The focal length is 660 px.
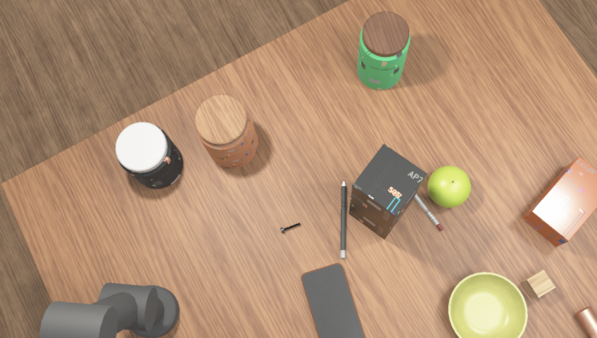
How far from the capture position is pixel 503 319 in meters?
1.064

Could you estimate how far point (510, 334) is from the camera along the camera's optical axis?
41.13 inches

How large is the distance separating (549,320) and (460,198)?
24.1 cm

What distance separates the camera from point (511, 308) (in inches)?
41.79

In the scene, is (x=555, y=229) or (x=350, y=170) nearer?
(x=555, y=229)

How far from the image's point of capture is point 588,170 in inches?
41.68

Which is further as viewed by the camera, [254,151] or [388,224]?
[254,151]

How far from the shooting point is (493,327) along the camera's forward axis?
1061 mm

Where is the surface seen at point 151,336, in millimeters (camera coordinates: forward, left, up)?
(1056, 235, -266)

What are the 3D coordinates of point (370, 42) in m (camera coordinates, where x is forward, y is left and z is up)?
(1.040, -0.113, 0.198)

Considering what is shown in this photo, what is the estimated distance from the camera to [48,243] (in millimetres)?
1137

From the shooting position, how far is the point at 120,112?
83.17 inches

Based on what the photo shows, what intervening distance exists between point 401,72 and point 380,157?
0.274m

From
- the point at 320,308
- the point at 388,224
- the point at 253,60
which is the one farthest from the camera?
the point at 253,60

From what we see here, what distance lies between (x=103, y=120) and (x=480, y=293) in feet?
4.671

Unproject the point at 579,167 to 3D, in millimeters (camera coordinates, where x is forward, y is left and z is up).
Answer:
(1061, -450, 2)

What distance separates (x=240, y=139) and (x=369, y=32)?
26.4 cm

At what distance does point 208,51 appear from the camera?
2.152 meters

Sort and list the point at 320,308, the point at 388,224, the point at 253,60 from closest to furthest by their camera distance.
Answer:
the point at 388,224, the point at 320,308, the point at 253,60

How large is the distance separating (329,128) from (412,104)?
0.500 ft

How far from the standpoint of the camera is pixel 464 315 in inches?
42.06

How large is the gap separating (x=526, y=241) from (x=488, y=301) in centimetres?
11.8
